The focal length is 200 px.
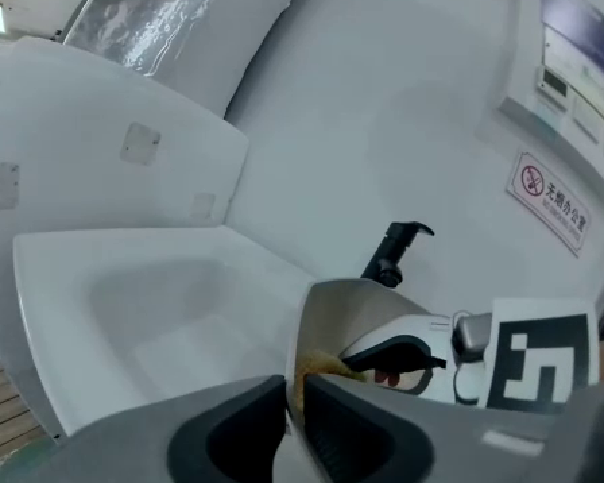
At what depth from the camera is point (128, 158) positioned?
24.9cm

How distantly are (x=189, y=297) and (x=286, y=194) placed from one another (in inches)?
11.52

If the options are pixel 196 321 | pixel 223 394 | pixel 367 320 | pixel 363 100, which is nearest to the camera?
pixel 223 394

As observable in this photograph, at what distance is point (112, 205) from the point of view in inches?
9.75

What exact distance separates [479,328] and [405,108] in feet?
1.477

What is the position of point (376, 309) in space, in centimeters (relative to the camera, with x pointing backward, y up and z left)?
(-22.1, -7.8, -8.9)

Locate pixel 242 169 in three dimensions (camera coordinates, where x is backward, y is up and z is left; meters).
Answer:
(-0.488, 0.181, 0.145)

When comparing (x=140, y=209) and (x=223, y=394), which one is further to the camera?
(x=140, y=209)

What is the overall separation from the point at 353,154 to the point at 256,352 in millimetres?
424

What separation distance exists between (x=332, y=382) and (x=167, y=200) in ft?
1.308

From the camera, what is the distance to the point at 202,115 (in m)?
0.340

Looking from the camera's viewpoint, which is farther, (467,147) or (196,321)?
(467,147)

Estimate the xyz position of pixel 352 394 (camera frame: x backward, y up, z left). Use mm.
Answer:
(-69, -63, -22)

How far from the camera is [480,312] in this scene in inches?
13.11

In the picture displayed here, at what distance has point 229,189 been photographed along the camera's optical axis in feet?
1.574

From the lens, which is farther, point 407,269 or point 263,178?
point 263,178

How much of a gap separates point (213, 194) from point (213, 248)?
15.6cm

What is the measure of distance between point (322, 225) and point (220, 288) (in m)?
0.241

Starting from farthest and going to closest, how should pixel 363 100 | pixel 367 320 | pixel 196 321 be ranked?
pixel 363 100 → pixel 196 321 → pixel 367 320

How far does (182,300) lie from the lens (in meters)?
0.275

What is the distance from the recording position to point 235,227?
50.0 centimetres

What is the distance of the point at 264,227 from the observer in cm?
47.6

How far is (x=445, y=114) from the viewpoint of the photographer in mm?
354
